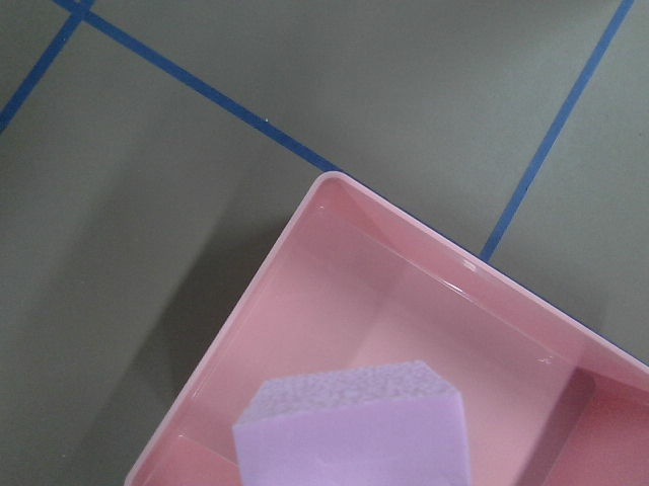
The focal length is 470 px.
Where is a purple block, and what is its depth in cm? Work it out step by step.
Position in the image: (379, 425)
Edges: (235, 423), (463, 423)
Size in pixels = 463 - 235 = 228 px
Real size ≈ 5.8 cm
Distance from the camera = focal length · real size / size in pixels = 470 · 5.8 / 228 = 12.0 cm
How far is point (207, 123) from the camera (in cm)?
36.2
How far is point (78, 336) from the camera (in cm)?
34.7
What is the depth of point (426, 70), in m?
0.380
